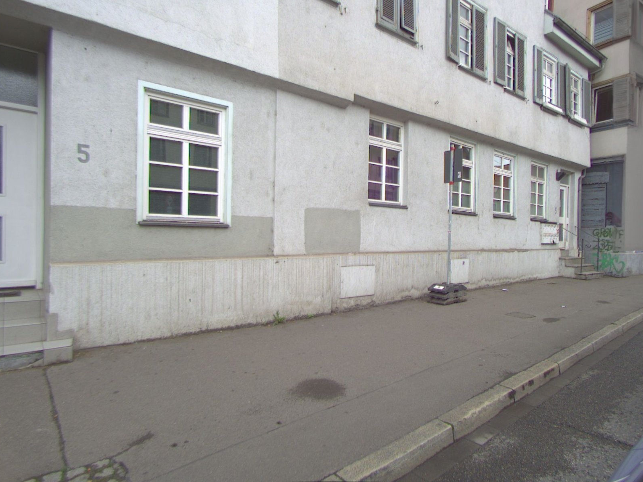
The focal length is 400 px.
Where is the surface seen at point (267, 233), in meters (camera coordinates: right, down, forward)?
(-0.80, -0.11, 6.01)

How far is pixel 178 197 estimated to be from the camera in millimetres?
5304

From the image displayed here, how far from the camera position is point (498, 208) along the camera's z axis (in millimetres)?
10411

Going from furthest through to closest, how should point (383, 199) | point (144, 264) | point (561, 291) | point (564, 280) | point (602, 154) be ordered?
point (602, 154) > point (564, 280) > point (561, 291) > point (383, 199) > point (144, 264)

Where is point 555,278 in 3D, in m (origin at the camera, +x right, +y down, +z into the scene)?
(6.86, 1.06, 11.41)

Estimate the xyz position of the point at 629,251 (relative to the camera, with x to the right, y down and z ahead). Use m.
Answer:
(10.18, 0.34, 12.78)

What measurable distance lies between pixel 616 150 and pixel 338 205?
11.8 meters

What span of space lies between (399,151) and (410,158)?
287 mm

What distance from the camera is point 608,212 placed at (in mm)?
13421

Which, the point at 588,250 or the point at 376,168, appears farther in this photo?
the point at 588,250

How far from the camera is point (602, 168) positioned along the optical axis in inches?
529

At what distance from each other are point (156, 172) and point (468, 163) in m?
7.09

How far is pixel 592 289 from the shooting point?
9503 millimetres

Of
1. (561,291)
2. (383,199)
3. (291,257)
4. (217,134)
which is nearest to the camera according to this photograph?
(217,134)

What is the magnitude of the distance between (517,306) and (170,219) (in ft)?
20.3

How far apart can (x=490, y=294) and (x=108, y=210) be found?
733 cm

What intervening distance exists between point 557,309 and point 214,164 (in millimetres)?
6371

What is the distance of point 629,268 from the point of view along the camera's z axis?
12776 millimetres

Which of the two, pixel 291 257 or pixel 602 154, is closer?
pixel 291 257

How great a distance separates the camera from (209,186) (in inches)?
219

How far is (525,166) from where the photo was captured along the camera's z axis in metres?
10.9

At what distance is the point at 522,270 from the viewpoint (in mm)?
10675

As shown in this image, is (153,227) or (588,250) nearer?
(153,227)
